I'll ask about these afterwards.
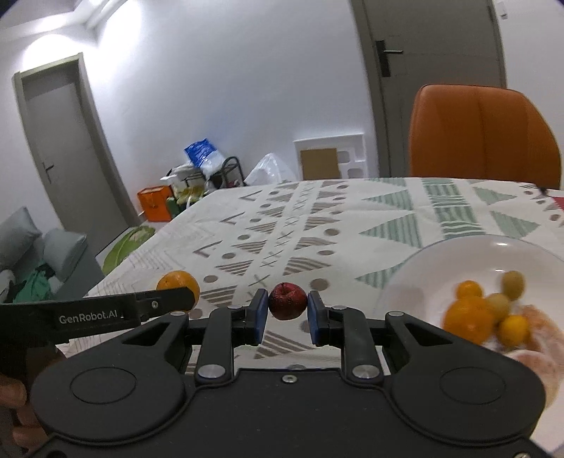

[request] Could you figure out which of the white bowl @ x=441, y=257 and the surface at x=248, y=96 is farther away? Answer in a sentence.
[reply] The surface at x=248, y=96 is further away.
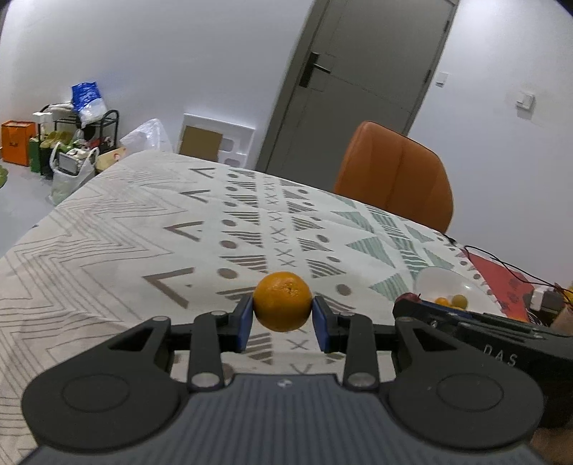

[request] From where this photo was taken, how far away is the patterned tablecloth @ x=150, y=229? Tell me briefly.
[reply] 0.9 ft, roughly.
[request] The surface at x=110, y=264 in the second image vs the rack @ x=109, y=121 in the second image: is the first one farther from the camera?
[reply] Nope
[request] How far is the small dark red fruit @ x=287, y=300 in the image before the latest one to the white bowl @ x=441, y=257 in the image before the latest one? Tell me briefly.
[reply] ~0.5 ft
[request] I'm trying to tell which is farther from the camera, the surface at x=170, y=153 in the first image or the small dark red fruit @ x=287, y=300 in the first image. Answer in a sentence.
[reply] I think the surface at x=170, y=153 in the first image.
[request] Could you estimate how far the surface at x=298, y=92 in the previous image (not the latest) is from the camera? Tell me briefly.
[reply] Roughly 4.9 ft from the viewpoint.
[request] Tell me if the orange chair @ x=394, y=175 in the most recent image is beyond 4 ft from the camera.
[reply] Nope
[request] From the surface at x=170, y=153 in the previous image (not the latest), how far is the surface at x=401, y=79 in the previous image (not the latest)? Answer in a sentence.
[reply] That's roughly 6.2 ft.
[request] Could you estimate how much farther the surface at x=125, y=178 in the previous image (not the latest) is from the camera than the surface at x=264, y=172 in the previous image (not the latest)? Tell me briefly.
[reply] Just about 2.3 ft.
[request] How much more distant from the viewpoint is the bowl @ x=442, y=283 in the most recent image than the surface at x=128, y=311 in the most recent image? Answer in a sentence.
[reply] The bowl @ x=442, y=283 in the most recent image sits 0.5 ft further back.
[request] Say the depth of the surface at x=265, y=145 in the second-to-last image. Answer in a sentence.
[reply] I'd say 5.8 ft.
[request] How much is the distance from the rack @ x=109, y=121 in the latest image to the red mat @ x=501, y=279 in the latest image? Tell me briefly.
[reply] Approximately 6.6 ft.
